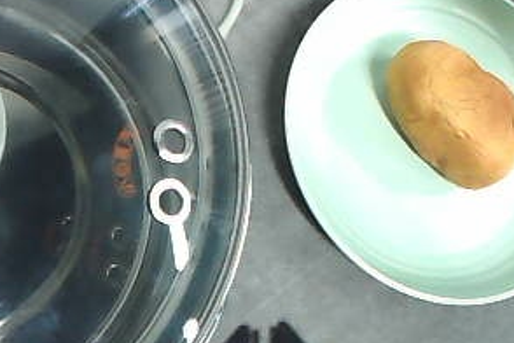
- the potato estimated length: 95 mm
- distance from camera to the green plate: 477 mm
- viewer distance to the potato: 453 mm
